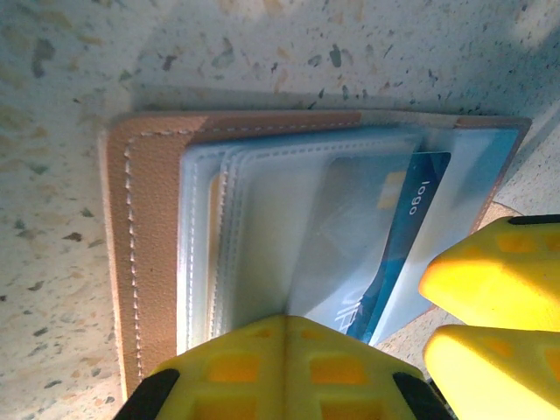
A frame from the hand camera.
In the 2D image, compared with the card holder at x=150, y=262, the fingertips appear lower.
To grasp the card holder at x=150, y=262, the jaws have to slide left.
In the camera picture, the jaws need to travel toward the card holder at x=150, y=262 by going up.
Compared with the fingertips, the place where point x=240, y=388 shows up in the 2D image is lower.
